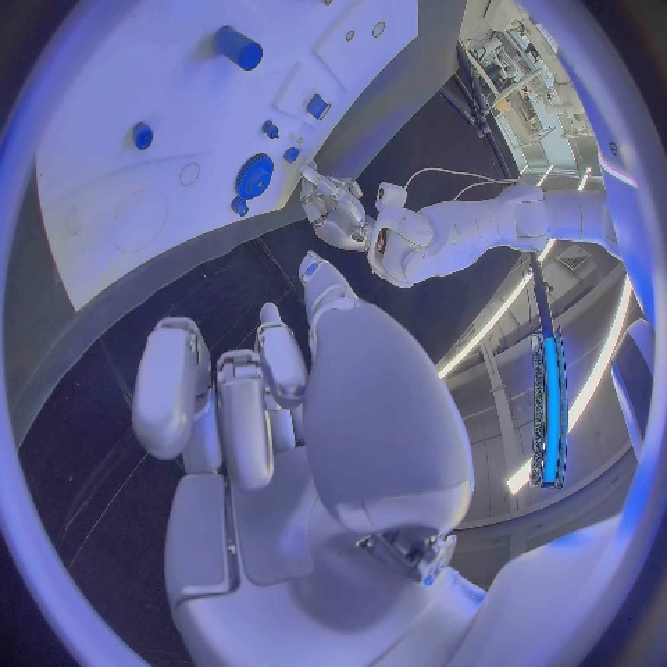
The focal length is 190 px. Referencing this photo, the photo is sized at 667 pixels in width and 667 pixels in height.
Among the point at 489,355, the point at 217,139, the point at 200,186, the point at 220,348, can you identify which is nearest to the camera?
the point at 217,139

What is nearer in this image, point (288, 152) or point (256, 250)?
point (288, 152)

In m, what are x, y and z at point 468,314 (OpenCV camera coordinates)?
(0.975, -0.105, 1.085)

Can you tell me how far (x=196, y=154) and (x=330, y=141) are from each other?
274 mm

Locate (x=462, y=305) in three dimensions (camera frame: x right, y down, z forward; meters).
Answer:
(0.895, -0.153, 1.064)

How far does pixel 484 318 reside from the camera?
6.650 feet

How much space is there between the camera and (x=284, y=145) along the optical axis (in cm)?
22.3

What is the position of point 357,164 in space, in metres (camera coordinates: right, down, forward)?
(0.101, -0.452, 0.529)

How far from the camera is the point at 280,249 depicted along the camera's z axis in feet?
3.266

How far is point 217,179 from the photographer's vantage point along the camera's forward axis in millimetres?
178

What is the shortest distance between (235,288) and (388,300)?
0.839 m

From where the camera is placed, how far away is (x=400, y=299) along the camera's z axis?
1.074m

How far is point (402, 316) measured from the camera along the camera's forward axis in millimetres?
1107

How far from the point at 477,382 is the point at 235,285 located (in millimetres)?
2882

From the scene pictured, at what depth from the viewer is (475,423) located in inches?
80.10

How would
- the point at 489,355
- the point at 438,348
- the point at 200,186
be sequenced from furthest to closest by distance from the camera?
the point at 489,355 > the point at 438,348 > the point at 200,186

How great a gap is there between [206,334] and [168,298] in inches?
8.18

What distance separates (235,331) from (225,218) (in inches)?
23.59

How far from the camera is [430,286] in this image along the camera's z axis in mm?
1036

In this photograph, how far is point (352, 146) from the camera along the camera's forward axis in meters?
0.391

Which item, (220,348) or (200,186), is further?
(220,348)

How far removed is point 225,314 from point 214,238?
0.573 meters

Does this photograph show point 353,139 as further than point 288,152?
Yes
